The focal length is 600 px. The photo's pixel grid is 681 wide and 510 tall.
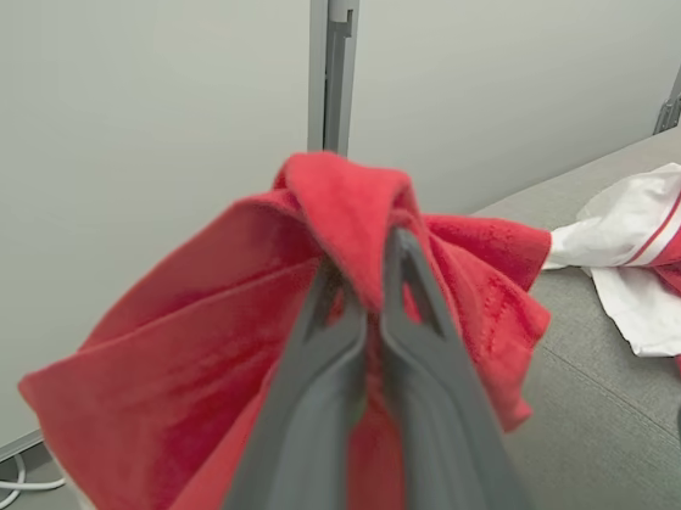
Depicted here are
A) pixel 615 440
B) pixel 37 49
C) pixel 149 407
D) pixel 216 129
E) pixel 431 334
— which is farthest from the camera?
pixel 216 129

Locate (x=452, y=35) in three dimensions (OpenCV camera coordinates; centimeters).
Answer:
(16.4, -32.1, 83.9)

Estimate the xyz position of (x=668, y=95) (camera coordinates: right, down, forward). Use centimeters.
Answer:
(81.0, -39.3, 138.5)

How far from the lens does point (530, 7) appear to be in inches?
35.75

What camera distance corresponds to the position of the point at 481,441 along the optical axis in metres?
0.065

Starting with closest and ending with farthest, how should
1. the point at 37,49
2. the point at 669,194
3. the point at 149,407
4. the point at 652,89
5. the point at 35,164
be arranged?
the point at 149,407 → the point at 669,194 → the point at 37,49 → the point at 35,164 → the point at 652,89

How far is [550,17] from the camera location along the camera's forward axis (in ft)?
3.125

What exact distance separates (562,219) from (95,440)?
0.544 metres

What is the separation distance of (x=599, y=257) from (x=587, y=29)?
0.731m

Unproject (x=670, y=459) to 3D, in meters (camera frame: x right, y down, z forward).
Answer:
(0.226, 0.140, 0.400)

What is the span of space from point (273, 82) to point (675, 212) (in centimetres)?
45.2

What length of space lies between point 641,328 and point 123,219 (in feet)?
1.702

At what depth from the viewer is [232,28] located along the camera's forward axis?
629 mm

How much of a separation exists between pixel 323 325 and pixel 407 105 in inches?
32.02

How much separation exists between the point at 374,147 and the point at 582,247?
1.399 feet

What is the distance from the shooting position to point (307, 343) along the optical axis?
0.080 meters

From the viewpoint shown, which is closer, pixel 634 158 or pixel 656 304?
pixel 656 304

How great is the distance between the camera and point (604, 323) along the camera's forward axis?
1.541 feet

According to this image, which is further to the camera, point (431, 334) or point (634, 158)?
point (634, 158)

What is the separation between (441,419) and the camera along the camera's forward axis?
0.222 ft

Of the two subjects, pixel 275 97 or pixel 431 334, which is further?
pixel 275 97

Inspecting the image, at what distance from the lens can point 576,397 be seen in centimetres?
45.0

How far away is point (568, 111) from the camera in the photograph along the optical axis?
1.136 metres
